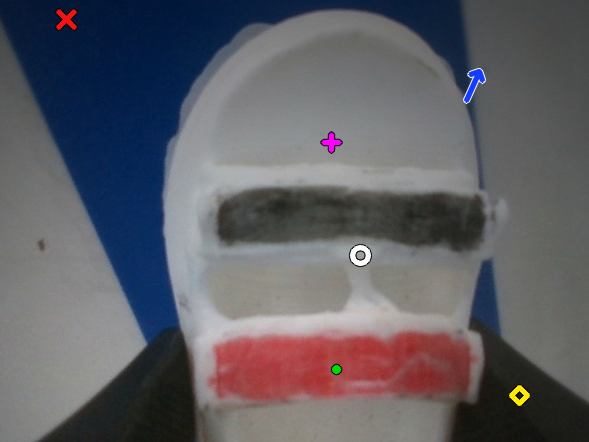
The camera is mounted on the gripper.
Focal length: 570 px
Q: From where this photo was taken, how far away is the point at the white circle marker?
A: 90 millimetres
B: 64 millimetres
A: A
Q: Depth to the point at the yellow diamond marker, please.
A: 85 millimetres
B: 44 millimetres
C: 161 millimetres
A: A
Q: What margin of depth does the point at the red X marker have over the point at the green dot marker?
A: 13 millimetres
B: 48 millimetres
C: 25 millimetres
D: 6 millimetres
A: B
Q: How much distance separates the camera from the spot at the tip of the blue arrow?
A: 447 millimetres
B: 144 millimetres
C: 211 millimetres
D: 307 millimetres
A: B
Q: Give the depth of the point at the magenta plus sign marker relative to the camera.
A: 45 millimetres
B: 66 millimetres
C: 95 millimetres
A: C
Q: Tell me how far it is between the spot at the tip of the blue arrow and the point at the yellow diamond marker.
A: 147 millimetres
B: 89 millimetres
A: B
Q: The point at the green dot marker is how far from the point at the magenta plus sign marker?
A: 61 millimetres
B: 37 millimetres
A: B
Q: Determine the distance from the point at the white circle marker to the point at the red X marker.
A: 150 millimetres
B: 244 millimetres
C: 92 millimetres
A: C
